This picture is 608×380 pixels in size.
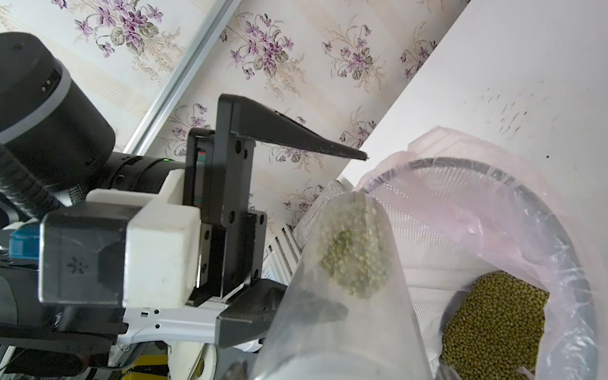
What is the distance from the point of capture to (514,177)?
20.3 cm

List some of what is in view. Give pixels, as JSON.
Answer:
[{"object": "long clear jar", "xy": [350, 336]}]

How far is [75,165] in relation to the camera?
19.4 centimetres

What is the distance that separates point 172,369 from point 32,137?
0.90 metres

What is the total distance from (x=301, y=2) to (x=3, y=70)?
1.831 feet

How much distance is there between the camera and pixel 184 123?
66.5cm

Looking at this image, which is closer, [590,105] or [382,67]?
[590,105]

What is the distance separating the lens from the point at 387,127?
0.72 meters

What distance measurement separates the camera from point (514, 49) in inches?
21.74

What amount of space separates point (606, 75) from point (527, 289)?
1.049ft

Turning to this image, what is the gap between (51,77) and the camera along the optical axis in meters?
0.17

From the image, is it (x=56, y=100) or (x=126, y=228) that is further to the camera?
(x=56, y=100)

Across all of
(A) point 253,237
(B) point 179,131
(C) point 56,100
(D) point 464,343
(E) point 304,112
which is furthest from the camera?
(E) point 304,112

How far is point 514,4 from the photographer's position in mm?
593

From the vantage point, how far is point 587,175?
389 mm

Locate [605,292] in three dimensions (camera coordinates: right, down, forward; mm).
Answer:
(162, 51, 152)

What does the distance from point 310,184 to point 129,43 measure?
0.45 metres

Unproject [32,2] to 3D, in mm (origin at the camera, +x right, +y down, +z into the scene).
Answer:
(-388, -252, 521)
